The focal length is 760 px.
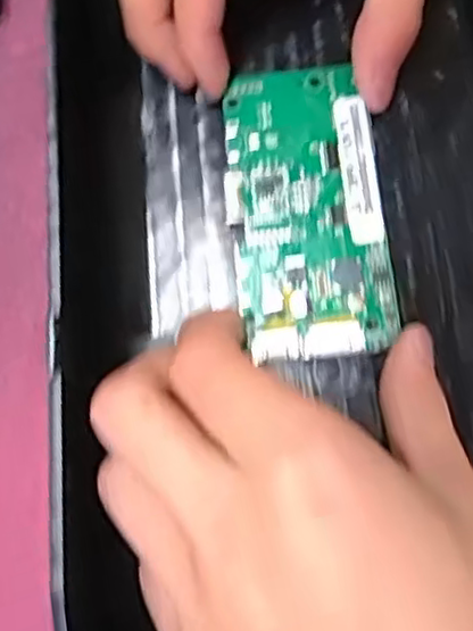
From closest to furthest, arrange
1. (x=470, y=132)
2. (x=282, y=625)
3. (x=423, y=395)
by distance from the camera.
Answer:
(x=282, y=625)
(x=423, y=395)
(x=470, y=132)

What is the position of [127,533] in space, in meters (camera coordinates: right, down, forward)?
(-0.026, 0.052, 0.197)

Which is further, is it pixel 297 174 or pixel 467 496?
pixel 297 174

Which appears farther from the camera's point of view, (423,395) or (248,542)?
(423,395)

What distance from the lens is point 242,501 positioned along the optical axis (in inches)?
6.66

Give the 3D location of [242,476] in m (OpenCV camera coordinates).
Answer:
(0.002, 0.034, 0.171)

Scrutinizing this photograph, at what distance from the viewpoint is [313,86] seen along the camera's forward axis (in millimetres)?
248

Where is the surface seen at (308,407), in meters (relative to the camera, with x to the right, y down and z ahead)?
(0.017, 0.020, 0.177)

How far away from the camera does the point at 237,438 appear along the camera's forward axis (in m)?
0.177

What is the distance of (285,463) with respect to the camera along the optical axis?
6.53 inches

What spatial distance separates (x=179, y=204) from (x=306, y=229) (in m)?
0.043

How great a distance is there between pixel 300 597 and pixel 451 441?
6.2cm

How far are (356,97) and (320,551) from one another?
5.81 inches

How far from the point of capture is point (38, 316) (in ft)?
0.829

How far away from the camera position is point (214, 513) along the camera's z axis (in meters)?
0.173

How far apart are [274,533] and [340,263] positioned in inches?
3.83

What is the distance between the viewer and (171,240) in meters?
0.248

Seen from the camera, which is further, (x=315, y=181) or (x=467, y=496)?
(x=315, y=181)

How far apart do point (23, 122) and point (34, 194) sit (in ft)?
0.088

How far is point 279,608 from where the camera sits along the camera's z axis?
164 millimetres

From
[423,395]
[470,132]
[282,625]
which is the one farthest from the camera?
[470,132]

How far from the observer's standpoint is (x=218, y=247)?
0.243m
